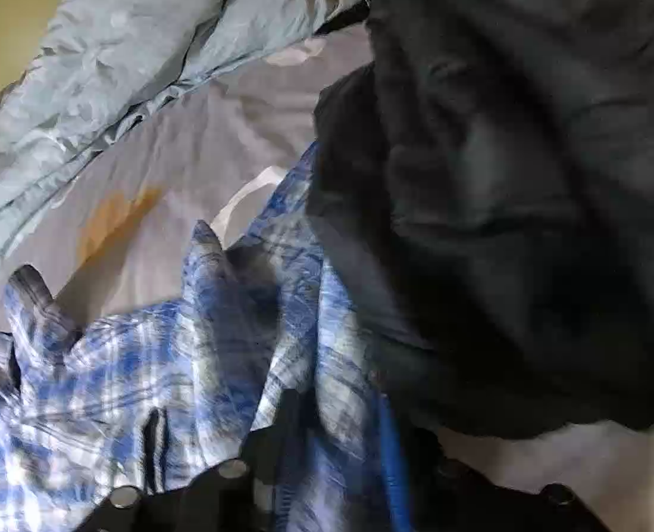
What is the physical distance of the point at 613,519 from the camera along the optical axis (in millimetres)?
70

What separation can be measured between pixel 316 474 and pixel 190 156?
330mm

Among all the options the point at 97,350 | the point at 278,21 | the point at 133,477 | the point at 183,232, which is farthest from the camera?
the point at 278,21

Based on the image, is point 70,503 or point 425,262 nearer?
point 425,262

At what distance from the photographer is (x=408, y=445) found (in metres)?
0.083

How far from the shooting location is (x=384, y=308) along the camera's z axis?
3.20 inches

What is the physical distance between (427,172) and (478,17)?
0.042 metres

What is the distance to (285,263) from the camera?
17.9cm

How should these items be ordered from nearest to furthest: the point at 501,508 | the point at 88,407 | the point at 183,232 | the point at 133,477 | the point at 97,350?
the point at 501,508 < the point at 133,477 < the point at 88,407 < the point at 97,350 < the point at 183,232

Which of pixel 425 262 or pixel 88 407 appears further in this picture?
pixel 88 407

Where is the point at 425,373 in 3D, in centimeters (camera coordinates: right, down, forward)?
(2.2, 2.3, 7.5)

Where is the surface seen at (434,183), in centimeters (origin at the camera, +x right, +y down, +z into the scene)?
(2.5, -2.0, 8.2)

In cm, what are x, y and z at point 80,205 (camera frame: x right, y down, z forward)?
(-34.4, -9.4, 42.3)

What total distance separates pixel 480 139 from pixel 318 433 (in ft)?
0.304

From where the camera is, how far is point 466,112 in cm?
6.8

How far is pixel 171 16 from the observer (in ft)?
1.278

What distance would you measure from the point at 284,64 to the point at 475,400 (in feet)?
1.437

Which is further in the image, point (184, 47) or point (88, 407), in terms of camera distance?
point (184, 47)

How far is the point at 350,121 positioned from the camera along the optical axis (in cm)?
11.0

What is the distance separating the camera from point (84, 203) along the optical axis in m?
0.420

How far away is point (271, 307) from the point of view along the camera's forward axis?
169mm

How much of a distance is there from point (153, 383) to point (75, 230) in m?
0.323
